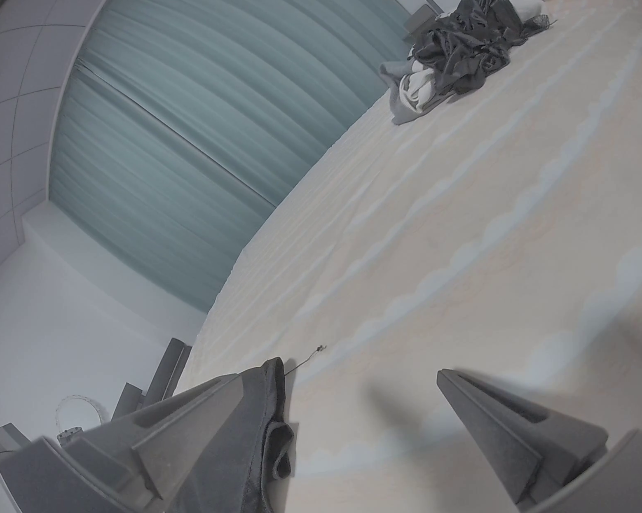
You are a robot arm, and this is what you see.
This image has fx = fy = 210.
**So how far away from us is pixel 176,126 in this picture? (Unit: m) Digits only.**
1.29

**How far from the camera would you say pixel 166,202 is? (Unit: m) Digits only.**
1.62

**What is the range offset of pixel 396,107 behind pixel 376,214? (Unit: m) Digits only.**
0.11

**Given pixel 192,277 and pixel 216,221, return the one farther from the camera.**
pixel 192,277

**Estimate how far from the lens pixel 268,266 is. (Unit: m) Digits only.**
0.53

